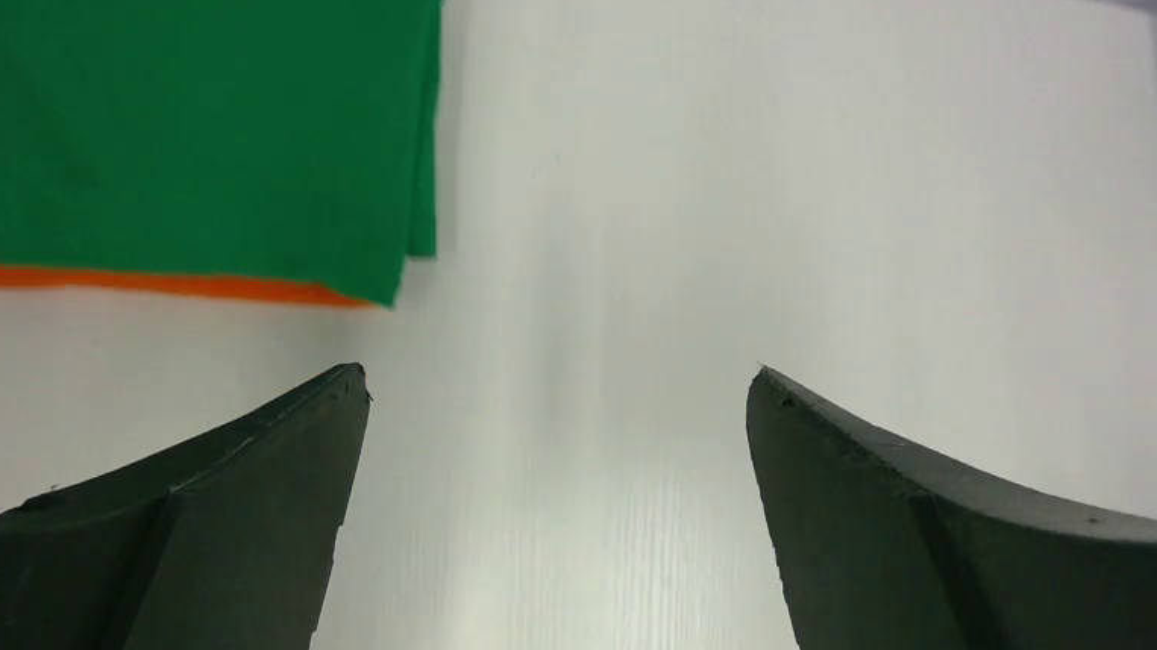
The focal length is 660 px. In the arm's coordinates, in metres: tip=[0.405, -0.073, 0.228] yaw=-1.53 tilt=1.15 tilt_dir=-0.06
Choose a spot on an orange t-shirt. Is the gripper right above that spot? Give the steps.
Orange t-shirt: at (125, 279)
Spot straight below the gripper: (462, 440)
Gap right in the image ~ -0.174 m
Gap up in the image ~ 0.075 m
Image right, in the arm's axes = (cos(yaw), sin(yaw)) = (cos(-1.53), sin(-1.53)) = (0.041, -0.999)
Image up, in the arm's axes = (-sin(yaw), cos(yaw)) = (0.999, 0.041)
Move = gap right * image right + gap up * image up = -0.174 * (0.041, -0.999) + 0.075 * (0.999, 0.041) = (0.068, 0.177) m
New position = tip + move = (0.405, -0.073) + (0.068, 0.177) = (0.473, 0.104) m
Length of the move = sqrt(0.068**2 + 0.177**2) = 0.190 m
Lined up (within 0.02 m)? 0.190 >= 0.02, so no
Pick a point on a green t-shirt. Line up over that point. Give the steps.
Green t-shirt: at (155, 88)
Spot straight below the gripper: (462, 440)
Gap right in the image ~ -0.167 m
Gap up in the image ~ 0.171 m
Image right, in the arm's axes = (cos(yaw), sin(yaw)) = (cos(-1.53), sin(-1.53)) = (0.041, -0.999)
Image up, in the arm's axes = (-sin(yaw), cos(yaw)) = (0.999, 0.041)
Move = gap right * image right + gap up * image up = -0.167 * (0.041, -0.999) + 0.171 * (0.999, 0.041) = (0.164, 0.174) m
New position = tip + move = (0.405, -0.073) + (0.164, 0.174) = (0.569, 0.101) m
Length of the move = sqrt(0.164**2 + 0.174**2) = 0.239 m
Already lined up (within 0.02 m)? 0.239 >= 0.02, so no
